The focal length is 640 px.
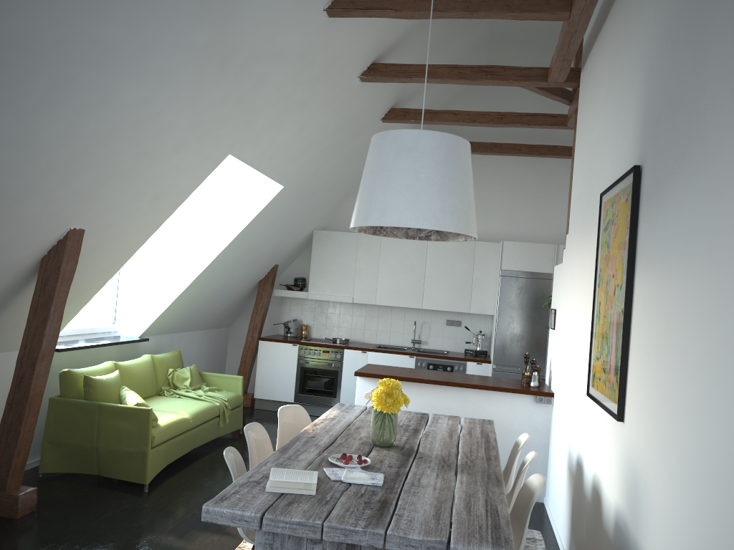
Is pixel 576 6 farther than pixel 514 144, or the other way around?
pixel 514 144

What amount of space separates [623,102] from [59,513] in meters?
4.28

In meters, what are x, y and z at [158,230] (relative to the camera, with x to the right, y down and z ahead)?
(-2.13, -0.45, 6.52)

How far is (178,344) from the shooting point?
7.41 metres

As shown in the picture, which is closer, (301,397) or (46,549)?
(46,549)

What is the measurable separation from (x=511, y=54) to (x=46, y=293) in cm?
628

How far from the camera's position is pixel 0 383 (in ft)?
15.2

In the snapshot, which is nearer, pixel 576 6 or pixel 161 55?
pixel 161 55

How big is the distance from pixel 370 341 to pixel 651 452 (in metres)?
6.26

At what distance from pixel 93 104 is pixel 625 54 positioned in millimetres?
2879

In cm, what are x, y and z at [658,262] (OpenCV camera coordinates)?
(117, -5, 255)

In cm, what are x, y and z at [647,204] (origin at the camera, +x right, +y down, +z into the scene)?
(123, -31, 279)

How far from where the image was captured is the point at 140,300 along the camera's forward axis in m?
6.52

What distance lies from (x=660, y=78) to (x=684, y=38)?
313 millimetres

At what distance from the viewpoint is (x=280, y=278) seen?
885cm

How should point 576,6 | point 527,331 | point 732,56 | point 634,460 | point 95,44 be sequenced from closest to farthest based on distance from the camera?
point 732,56 < point 634,460 < point 95,44 < point 576,6 < point 527,331

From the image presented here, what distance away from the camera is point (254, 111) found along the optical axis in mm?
4679

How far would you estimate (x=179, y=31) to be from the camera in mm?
3384

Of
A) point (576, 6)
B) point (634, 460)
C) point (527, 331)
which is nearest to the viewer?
point (634, 460)

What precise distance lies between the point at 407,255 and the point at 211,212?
2708 millimetres

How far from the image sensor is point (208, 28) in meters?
3.54

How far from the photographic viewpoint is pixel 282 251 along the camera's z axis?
26.3 feet

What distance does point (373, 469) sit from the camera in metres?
3.01
